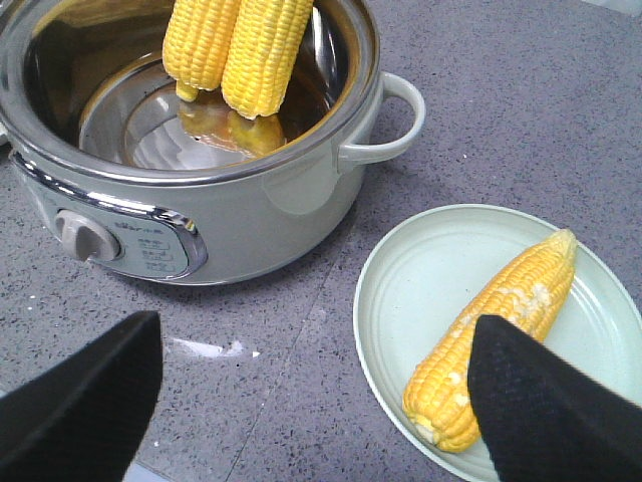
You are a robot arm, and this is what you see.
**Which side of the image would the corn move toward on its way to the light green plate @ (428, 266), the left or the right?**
right

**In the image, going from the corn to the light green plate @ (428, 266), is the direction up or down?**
down

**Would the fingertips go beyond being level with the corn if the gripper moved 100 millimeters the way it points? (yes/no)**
No.

